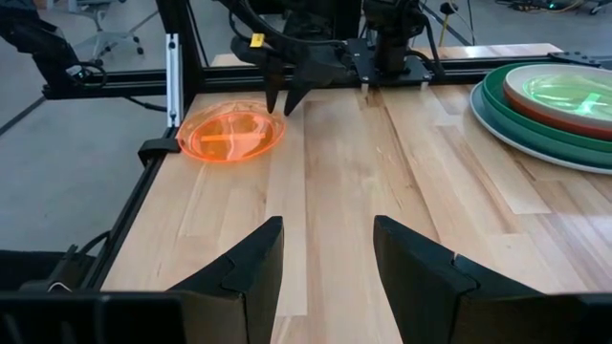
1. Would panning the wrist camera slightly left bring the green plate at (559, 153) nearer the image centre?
No.
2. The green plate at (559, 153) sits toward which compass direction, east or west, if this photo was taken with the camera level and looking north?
East.
